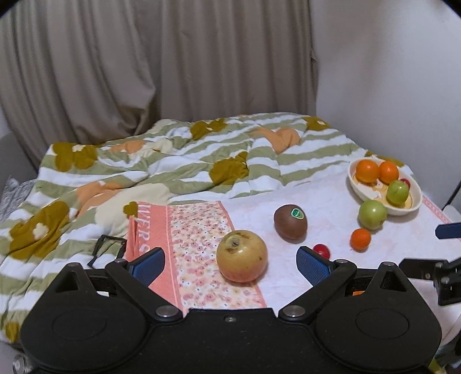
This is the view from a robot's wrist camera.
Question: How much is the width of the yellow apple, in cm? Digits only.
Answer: 6.8

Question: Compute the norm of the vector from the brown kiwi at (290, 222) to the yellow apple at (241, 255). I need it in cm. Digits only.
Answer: 10.6

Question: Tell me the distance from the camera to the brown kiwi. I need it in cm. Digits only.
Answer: 32.4

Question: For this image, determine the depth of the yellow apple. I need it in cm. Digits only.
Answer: 26.2

